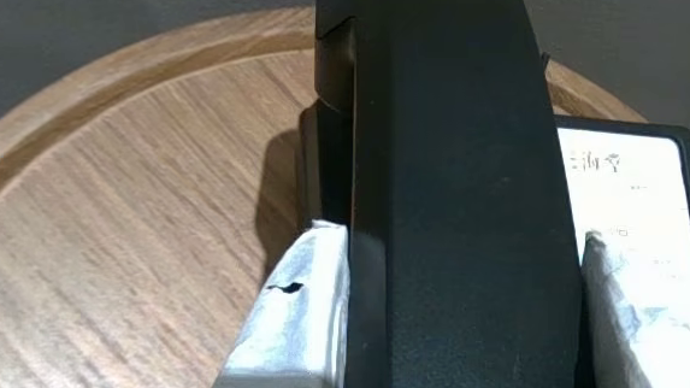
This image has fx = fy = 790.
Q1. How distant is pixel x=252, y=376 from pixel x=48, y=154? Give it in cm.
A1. 22.6

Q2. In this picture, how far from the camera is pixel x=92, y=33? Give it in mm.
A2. 522

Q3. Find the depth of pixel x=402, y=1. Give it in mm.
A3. 147

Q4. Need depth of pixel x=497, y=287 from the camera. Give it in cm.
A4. 11.8

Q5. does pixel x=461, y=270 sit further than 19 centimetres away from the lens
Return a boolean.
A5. false

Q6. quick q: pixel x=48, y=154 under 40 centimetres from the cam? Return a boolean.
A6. true

